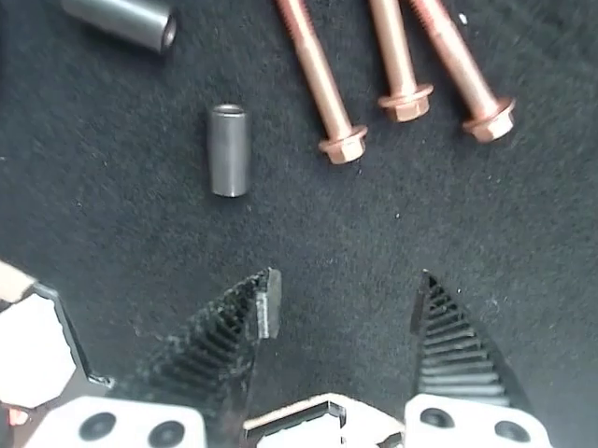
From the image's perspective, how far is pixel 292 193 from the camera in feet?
0.670

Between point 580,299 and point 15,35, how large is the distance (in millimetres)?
296

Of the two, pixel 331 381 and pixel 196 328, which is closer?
pixel 196 328

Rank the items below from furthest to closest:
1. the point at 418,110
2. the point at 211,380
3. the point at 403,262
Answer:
1. the point at 403,262
2. the point at 418,110
3. the point at 211,380

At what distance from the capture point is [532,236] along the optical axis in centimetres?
20.7

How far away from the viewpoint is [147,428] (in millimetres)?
72

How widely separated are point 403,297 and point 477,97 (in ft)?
0.352

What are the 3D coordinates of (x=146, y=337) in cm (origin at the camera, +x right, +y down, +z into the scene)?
(-8.7, 6.9, 24.6)

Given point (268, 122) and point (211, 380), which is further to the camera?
point (268, 122)

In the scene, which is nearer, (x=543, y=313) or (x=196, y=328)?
(x=196, y=328)

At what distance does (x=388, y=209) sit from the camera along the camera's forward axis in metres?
0.205

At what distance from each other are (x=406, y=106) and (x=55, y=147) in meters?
0.161

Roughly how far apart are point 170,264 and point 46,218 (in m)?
0.065

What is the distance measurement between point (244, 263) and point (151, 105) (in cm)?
8.9

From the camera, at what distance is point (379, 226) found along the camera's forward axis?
0.209 m

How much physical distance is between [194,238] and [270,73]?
0.091 metres

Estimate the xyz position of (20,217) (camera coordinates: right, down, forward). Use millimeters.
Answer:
(-140, -1, 216)

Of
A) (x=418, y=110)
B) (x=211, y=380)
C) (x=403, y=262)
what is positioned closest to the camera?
(x=211, y=380)

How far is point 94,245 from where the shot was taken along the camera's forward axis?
222 millimetres

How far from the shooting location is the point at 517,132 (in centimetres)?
18.7

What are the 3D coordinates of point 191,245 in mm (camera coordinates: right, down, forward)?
(-55, 14, 219)

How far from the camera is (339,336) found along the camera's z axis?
0.239 m

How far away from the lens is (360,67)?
17.9cm
